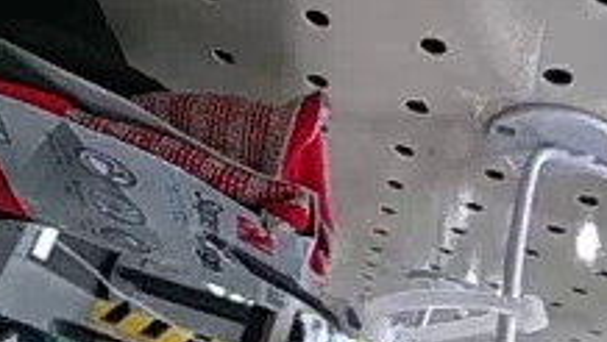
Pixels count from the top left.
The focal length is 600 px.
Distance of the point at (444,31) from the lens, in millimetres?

138 millimetres

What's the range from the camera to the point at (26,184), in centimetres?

16.5 centimetres

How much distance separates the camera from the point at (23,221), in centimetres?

19.9 centimetres

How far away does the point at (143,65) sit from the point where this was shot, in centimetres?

20.2 centimetres

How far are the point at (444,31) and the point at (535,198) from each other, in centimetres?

8.7 centimetres

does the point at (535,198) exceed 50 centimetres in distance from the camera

No

